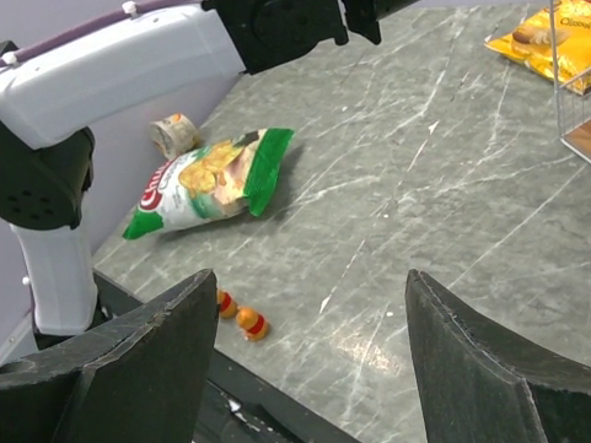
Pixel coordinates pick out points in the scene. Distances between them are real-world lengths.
1. what is distance between the spot at pixel (48, 6) and the spot at pixel (455, 423)
around 911 mm
2. what is distance between the spot at pixel (60, 146) and the spot at pixel (87, 306)
around 225 mm
3. what is distance between the spot at pixel (197, 198) and the spot at pixel (392, 187)
around 286 mm
4. 2000 mm: is the spot at pixel (197, 198) farther than that from the camera?
no
5. For this image, is the spot at pixel (48, 6) less than 360 mm away from the camera?
no
